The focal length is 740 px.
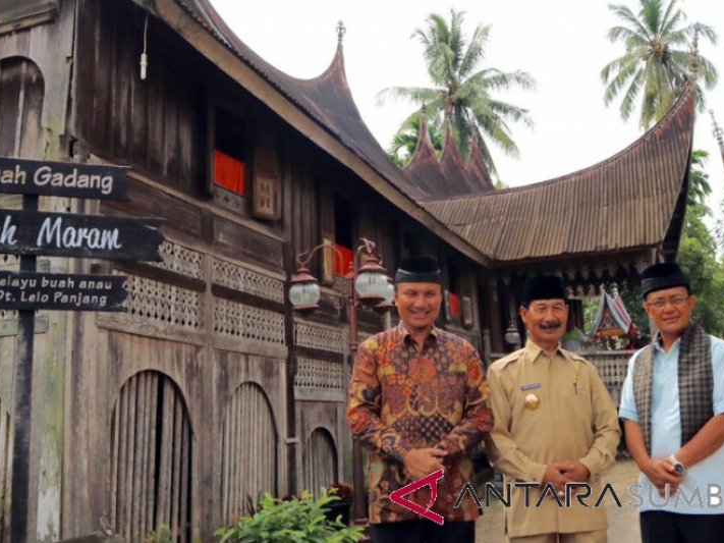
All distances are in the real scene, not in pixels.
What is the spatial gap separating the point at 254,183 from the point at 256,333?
163cm

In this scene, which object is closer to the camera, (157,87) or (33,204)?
(33,204)

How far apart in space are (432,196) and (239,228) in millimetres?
13129

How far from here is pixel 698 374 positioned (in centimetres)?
319

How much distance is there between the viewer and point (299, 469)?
8.49 metres

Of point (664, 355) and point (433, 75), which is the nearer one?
point (664, 355)

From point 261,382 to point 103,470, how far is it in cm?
257

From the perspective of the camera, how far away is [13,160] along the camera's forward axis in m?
3.93

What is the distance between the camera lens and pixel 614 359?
1478 cm

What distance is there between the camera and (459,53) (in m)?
33.5

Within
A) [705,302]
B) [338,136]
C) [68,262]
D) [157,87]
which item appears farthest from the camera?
[705,302]

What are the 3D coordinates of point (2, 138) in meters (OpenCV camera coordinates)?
(-2.91, -1.08, 5.95)

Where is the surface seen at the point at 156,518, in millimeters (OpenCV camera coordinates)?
(-1713, 2052, 6152)

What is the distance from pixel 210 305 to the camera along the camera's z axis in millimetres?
7068

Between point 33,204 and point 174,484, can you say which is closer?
point 33,204

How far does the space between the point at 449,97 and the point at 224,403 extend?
90.7 feet

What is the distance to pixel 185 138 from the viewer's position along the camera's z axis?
282 inches

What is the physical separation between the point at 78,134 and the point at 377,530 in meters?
4.03

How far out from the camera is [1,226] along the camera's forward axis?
3859mm

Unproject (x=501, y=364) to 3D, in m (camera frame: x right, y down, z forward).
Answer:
(0.63, 0.42, 3.39)

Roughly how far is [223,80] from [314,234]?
265cm

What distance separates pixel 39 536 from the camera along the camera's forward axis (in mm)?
5090

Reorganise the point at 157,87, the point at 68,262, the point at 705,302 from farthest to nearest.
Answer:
the point at 705,302 > the point at 157,87 > the point at 68,262
